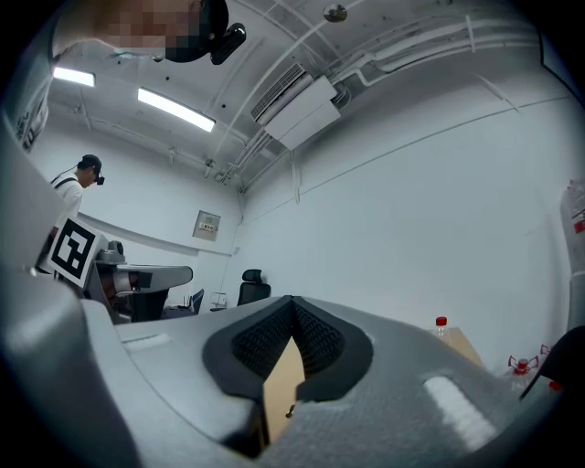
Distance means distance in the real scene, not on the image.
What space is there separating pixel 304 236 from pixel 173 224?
7.378ft

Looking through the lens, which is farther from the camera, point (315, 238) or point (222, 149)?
point (222, 149)

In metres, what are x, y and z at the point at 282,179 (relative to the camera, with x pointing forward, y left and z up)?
(2.044, 0.172, 0.777)

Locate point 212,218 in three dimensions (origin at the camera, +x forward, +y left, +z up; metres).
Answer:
(2.448, 1.583, 0.218)

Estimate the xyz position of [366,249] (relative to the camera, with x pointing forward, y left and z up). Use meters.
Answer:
(0.946, -0.531, -0.147)

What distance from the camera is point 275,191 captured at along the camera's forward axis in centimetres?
210.4

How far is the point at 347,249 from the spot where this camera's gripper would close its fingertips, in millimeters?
1047

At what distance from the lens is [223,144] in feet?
6.571

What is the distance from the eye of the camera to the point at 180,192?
6.815 ft

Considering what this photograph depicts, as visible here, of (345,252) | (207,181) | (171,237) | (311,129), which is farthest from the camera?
(207,181)

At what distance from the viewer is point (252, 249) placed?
2.130 m

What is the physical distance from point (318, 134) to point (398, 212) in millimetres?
1592

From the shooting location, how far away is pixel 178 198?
6.702 ft

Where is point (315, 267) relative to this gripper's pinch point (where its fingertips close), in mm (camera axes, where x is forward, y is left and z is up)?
(1113, -204, -286)

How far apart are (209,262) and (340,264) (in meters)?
2.301

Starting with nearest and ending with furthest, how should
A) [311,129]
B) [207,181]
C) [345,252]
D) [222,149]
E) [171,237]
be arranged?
[345,252] < [311,129] < [171,237] < [222,149] < [207,181]

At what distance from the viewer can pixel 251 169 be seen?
2499 mm

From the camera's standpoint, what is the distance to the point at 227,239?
2.570m

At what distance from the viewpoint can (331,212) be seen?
1258mm

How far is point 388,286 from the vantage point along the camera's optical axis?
2.511 ft

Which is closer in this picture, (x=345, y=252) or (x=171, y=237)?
(x=345, y=252)

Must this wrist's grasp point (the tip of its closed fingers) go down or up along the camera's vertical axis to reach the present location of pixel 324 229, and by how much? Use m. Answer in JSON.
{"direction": "up", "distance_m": 0.055}

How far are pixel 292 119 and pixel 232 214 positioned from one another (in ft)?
6.892

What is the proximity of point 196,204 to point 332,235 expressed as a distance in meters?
2.492

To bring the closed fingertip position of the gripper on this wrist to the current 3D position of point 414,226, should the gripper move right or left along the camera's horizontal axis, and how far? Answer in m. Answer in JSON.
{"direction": "right", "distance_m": 0.796}

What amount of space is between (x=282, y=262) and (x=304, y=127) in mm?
1629

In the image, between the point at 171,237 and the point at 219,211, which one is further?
the point at 219,211
